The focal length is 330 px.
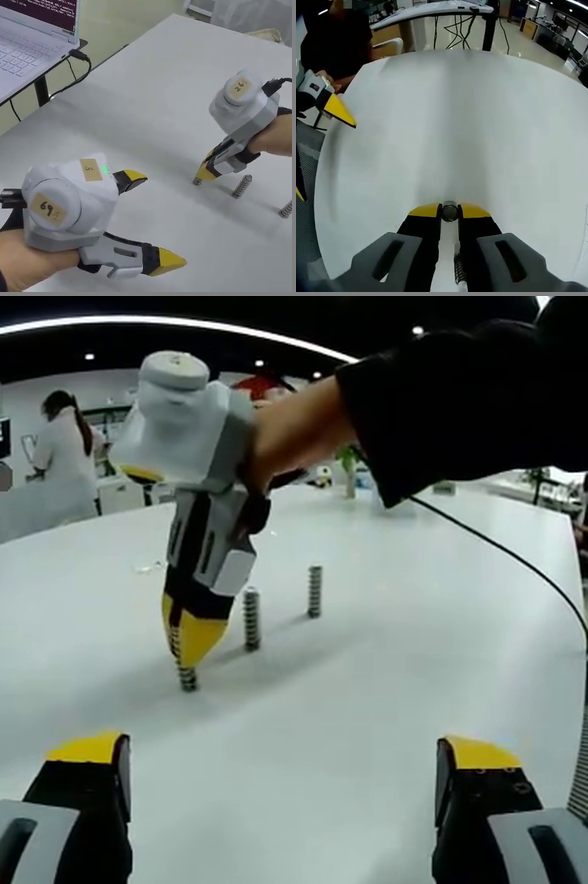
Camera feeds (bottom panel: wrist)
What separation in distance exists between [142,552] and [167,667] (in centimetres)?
37.5

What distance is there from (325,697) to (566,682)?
9.34 inches

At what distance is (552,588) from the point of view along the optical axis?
434 millimetres

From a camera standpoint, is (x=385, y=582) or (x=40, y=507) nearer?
(x=385, y=582)

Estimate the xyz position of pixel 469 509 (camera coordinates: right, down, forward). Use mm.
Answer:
(621, -284, 1046)

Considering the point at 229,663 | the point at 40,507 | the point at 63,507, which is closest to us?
the point at 229,663

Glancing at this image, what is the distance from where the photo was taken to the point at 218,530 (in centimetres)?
19.2

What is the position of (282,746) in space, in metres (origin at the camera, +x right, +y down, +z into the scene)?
(-0.007, 0.101, 0.200)

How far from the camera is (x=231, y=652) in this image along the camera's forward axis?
29.7 centimetres

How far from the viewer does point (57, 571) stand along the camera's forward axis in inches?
19.28

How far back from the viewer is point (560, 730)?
18.3 cm

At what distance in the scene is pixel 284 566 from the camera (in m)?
0.503

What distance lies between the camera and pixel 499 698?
229 millimetres

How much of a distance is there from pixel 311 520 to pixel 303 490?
548 millimetres

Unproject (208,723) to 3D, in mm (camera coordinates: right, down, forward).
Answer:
(-59, 94, 216)

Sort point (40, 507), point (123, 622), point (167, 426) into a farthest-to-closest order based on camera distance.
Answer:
1. point (40, 507)
2. point (123, 622)
3. point (167, 426)

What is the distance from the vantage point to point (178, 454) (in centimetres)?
15.8

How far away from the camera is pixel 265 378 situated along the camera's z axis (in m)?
5.576

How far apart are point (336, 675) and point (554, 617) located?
0.326 m

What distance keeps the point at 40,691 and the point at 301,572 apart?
1.196ft

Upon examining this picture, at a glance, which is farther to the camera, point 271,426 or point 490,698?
point 490,698

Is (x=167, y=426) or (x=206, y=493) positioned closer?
(x=167, y=426)

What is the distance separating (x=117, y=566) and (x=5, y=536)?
81.0 cm
